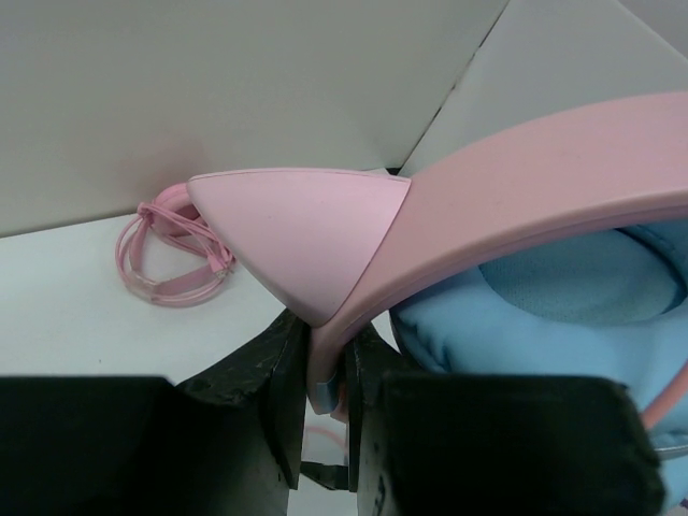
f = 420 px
How far back from the lens is the surface at <507, 253>? About 7.3 cm.
Of the surface at <468, 41> and the surface at <321, 261>, is the latter farther from the camera? Return a boolean. False
Please report how much more distance separates the camera from the surface at <595, 81> than from the surface at <613, 449>. About 67.8 cm.
What's farther from the viewpoint: the surface at <227, 232> or the surface at <463, 87>? The surface at <463, 87>.
